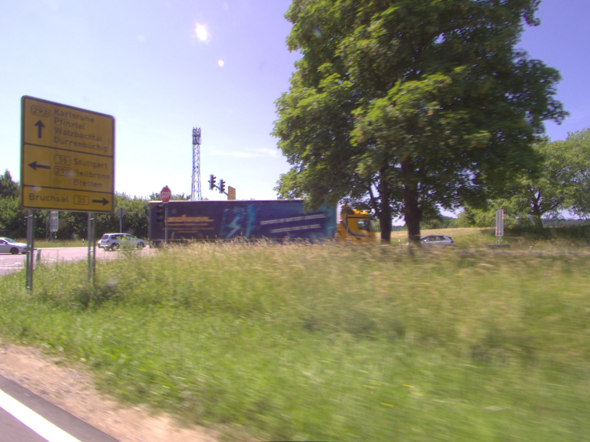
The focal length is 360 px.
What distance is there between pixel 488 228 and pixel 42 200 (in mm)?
57970

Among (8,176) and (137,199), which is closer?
(8,176)

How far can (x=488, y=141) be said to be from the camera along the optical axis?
8915 mm

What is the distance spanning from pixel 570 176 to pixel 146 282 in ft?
167

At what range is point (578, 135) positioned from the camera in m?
47.3

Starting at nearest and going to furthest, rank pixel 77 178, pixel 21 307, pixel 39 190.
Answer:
pixel 21 307
pixel 39 190
pixel 77 178

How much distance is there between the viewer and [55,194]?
8613 millimetres

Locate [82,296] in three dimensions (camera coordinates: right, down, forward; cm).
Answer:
(-444, 152, 755)

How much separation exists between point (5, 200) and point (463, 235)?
7031 centimetres

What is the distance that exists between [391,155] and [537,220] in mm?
40466

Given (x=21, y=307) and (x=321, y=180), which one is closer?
(x=21, y=307)

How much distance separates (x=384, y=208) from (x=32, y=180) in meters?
13.8

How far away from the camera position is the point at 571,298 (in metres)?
5.09

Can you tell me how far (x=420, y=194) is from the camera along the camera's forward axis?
592 inches

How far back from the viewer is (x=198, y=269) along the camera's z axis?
25.3ft

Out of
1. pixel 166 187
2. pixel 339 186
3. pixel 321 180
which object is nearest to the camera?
pixel 339 186

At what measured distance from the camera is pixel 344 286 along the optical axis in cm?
582

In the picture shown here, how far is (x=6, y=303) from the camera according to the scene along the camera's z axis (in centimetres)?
692

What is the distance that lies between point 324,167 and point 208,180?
61.7ft

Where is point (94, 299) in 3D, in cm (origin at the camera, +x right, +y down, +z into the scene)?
(-407, 154, 732)

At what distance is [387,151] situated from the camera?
9885 millimetres

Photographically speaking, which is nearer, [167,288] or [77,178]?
[167,288]

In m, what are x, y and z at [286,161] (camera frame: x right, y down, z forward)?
(-0.44, -3.08, 19.63)
